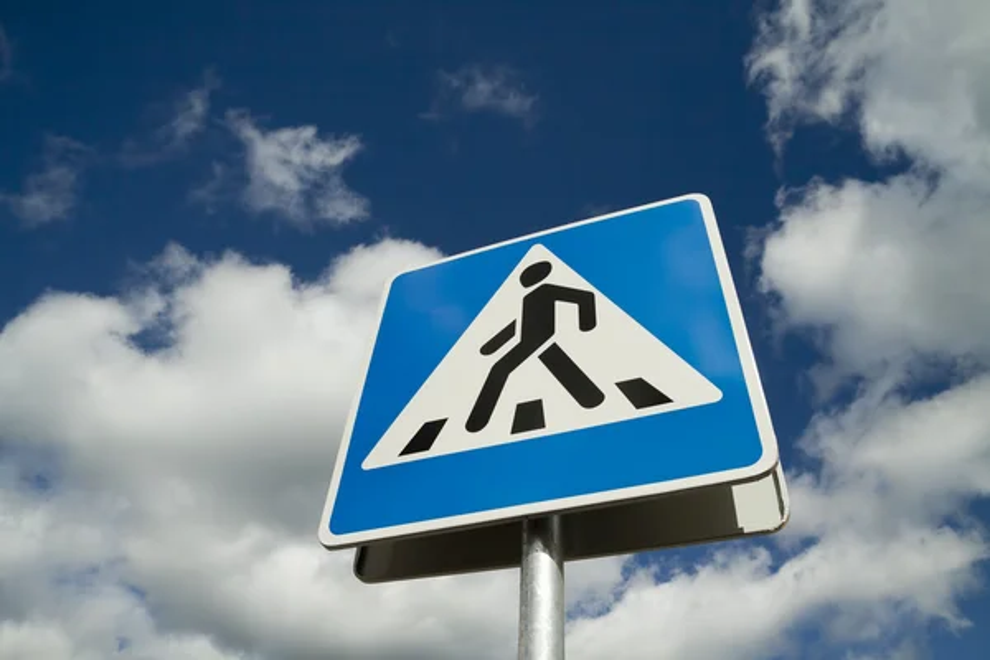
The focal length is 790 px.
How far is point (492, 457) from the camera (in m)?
1.261
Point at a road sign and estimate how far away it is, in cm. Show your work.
Pixel: (553, 380)
Endpoints: (335, 466), (741, 314)
Size in pixels = √((741 − 335)² + (466 − 314)²) = 434 px
Physical size ≈ 74.0 cm
Depth = focal length × physical size ÷ size in pixels = 790 × 74.0 ÷ 434 = 134.7 cm
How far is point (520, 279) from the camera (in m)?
1.576
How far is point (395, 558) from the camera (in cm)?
140.0
